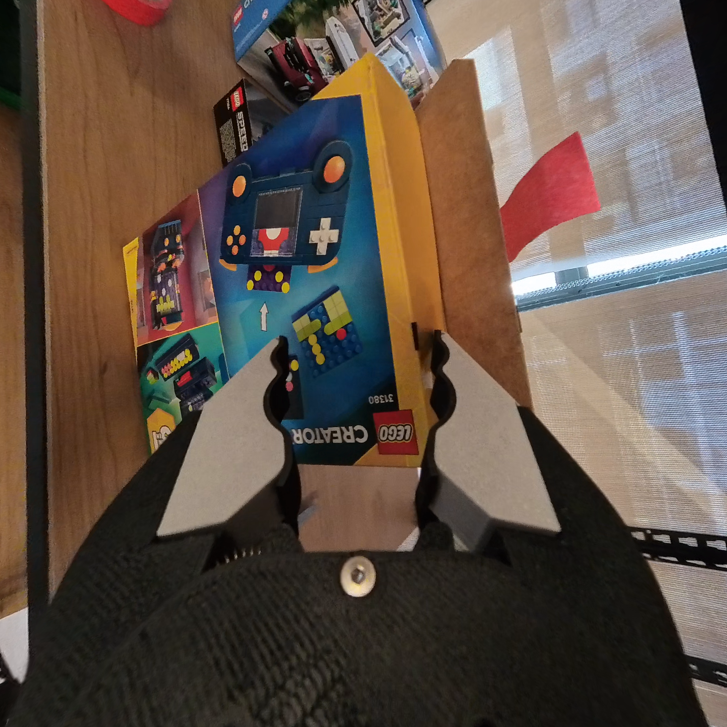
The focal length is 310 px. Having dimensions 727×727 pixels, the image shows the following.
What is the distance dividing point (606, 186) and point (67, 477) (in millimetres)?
805

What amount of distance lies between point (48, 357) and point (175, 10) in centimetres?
42.2

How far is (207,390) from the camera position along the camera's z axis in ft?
0.681

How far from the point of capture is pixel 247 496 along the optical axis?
0.067 meters

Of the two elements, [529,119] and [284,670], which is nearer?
[284,670]

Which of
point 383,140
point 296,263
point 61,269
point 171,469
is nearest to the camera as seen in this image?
point 171,469

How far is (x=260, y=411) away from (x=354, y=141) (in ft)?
0.436

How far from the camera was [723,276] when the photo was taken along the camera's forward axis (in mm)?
453

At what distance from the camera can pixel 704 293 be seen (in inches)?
18.25

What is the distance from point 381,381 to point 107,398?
0.797 ft

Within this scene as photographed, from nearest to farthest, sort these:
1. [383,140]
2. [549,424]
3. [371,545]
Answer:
[383,140] < [371,545] < [549,424]

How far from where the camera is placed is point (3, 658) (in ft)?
1.377

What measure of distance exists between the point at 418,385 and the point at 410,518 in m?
0.609

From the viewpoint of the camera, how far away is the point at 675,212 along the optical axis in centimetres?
48.1

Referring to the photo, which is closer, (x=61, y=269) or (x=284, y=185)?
(x=284, y=185)

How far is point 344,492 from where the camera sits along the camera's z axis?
0.478 metres

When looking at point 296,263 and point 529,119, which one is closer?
point 296,263

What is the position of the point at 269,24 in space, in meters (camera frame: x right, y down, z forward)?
(-0.117, -0.421, 0.380)

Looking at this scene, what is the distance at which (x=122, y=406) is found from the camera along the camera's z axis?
0.255 meters

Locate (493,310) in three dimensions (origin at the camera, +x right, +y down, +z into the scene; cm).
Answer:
(6.2, -2.5, 14.7)

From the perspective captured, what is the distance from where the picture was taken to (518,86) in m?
0.606

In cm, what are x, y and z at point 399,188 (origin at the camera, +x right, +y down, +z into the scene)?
(1.7, -8.0, 14.0)

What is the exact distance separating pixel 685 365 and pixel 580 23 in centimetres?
62.8
